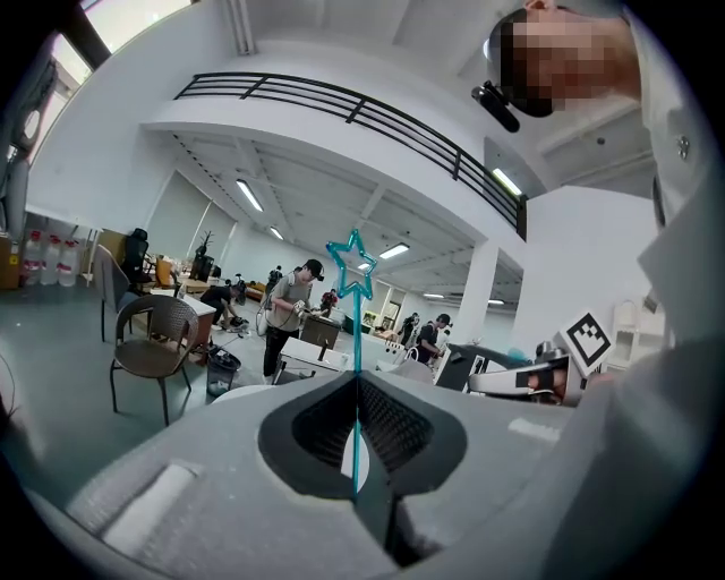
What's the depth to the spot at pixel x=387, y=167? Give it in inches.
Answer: Its depth is about 61.1 inches.
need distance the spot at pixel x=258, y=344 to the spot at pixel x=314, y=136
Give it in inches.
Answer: They're about 130.1 inches apart.
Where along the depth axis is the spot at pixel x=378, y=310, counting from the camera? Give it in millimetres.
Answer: The spot at pixel x=378, y=310 sits about 4793 millimetres away.
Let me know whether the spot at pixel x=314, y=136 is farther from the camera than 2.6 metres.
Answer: no
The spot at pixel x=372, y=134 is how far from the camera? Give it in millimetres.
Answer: I'd say 1531 millimetres.
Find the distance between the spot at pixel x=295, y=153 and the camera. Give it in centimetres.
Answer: 192.8 centimetres, roughly.
